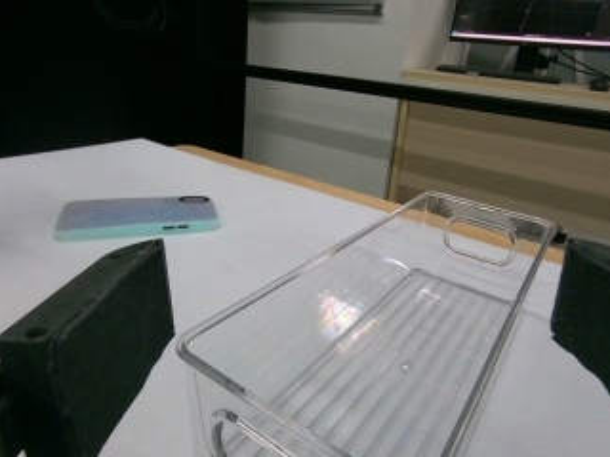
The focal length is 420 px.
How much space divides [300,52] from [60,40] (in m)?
0.812

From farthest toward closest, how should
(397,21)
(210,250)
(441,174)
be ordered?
1. (441,174)
2. (397,21)
3. (210,250)

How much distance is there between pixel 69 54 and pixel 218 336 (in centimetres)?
147.9

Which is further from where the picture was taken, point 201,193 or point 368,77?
point 368,77

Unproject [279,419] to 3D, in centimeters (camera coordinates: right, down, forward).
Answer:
(-0.7, 5.5, 12.0)

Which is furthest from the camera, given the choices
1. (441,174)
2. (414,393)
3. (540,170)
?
(441,174)

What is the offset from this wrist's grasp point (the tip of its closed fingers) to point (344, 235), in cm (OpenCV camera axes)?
(2.6, 0.0, 30.8)

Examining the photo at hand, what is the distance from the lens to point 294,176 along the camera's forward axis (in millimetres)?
669

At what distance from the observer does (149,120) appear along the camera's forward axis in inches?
62.61

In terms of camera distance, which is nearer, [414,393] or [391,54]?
[414,393]

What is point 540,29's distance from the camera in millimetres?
1465

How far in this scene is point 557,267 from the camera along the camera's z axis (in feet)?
1.257

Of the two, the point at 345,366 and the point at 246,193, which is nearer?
the point at 345,366

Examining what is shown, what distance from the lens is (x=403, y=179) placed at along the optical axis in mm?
1583

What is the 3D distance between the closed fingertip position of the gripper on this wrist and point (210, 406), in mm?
78

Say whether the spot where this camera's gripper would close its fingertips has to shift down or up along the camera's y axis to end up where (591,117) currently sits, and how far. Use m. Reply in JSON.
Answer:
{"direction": "up", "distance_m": 0.258}

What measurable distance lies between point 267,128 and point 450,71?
79.8 centimetres

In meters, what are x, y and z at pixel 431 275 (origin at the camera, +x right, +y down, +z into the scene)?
(0.109, 0.040, 0.352)

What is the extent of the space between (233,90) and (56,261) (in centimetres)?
138.8

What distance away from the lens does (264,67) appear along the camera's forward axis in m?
1.428

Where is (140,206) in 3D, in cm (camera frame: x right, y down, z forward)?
(-17.0, -2.3, 43.6)

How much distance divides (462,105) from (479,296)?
2.900 ft

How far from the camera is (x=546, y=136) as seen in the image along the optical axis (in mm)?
1235

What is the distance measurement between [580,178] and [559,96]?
0.257 m

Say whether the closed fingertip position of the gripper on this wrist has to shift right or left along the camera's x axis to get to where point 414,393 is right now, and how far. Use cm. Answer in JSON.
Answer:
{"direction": "right", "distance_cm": 4.7}

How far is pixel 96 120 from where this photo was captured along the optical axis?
1447 millimetres

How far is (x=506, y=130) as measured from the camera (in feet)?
4.265
